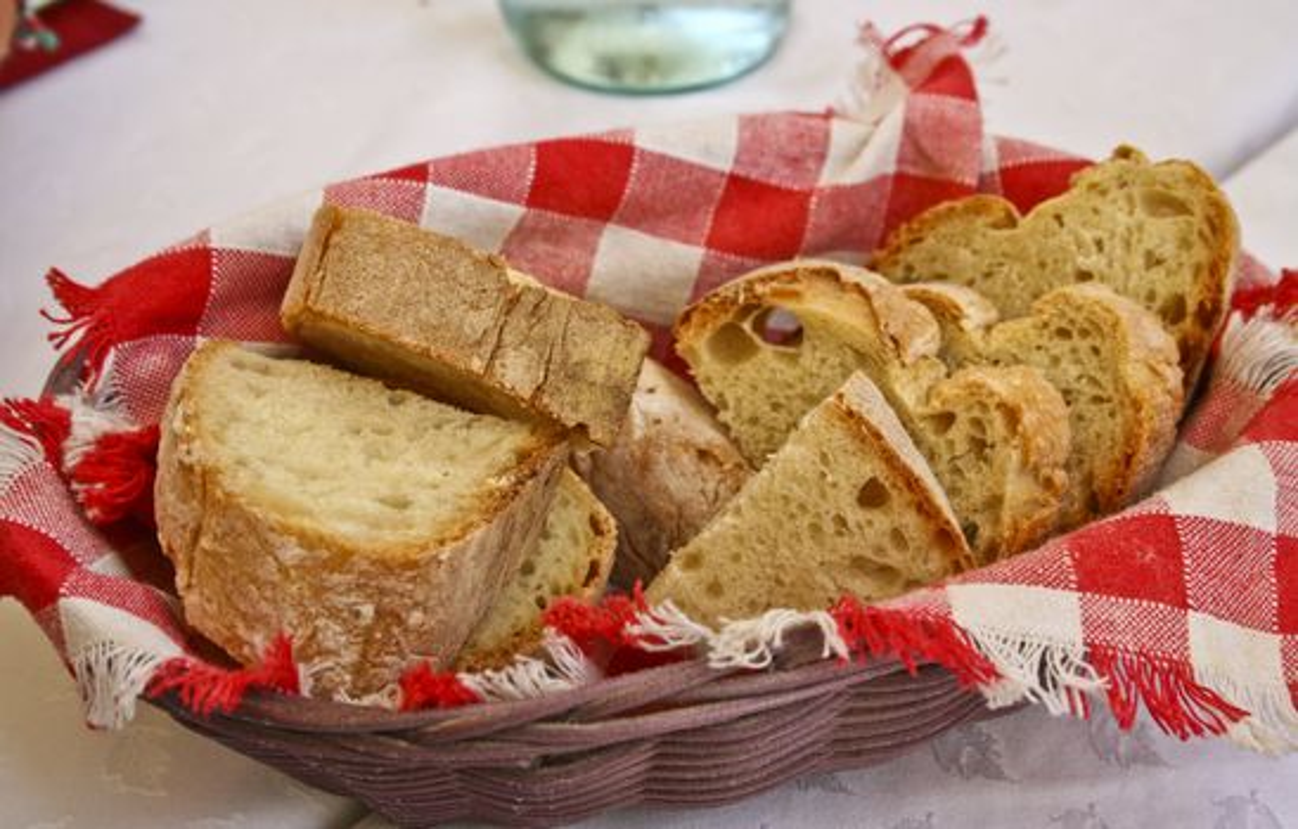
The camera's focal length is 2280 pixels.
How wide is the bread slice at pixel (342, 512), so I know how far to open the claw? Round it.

10 centimeters

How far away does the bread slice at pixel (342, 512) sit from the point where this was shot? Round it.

58 centimeters

